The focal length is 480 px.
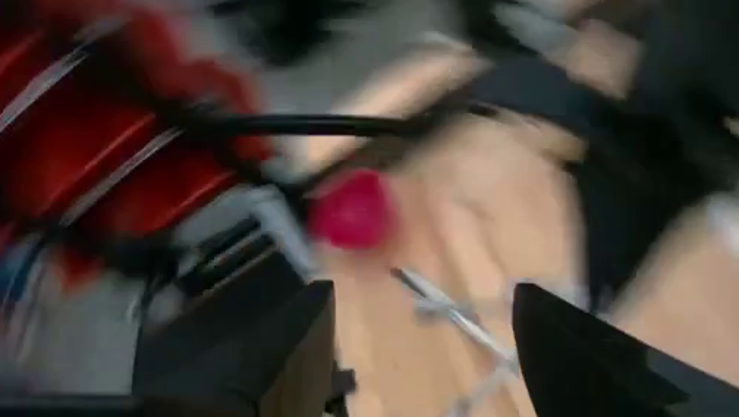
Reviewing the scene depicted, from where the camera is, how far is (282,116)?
60.7cm

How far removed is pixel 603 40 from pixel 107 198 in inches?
27.17

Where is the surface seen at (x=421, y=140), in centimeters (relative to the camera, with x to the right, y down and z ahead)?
(7.4, -9.7, 67.8)

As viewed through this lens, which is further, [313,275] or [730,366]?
[313,275]

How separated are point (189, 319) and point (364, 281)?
0.365 meters

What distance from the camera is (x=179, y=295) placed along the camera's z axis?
0.834 metres

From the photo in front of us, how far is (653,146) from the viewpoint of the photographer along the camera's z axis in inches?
7.71

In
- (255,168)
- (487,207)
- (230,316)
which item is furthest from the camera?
(230,316)

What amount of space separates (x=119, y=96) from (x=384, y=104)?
367 millimetres

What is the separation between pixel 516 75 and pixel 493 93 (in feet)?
0.041

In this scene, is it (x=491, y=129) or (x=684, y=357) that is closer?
(x=684, y=357)

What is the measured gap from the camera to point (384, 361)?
0.544 meters

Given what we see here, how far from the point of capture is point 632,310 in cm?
41.7

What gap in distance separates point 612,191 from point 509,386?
0.980 feet

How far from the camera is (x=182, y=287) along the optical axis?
2.624 feet

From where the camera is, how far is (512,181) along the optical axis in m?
0.555

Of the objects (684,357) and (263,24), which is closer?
(684,357)

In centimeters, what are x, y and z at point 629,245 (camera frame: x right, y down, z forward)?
(11.7, 1.7, 21.0)

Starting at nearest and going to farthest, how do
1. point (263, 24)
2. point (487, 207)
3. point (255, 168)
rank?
point (487, 207)
point (255, 168)
point (263, 24)

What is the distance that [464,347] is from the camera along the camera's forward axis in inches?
19.51

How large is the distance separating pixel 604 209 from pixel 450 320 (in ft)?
1.081

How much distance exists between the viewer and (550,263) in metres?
0.482

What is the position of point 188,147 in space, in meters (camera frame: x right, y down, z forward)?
(-0.225, -0.075, 0.597)
